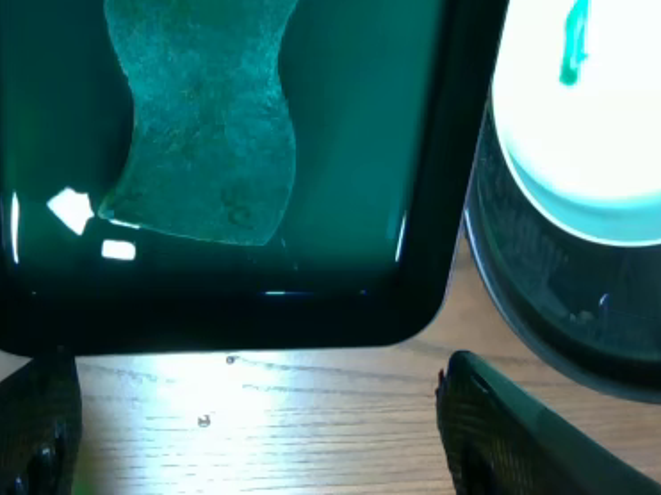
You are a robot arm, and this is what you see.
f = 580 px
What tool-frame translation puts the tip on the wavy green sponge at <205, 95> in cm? left: 1.9 centimetres, up: 0.8 centimetres, forward: 12.5 centimetres
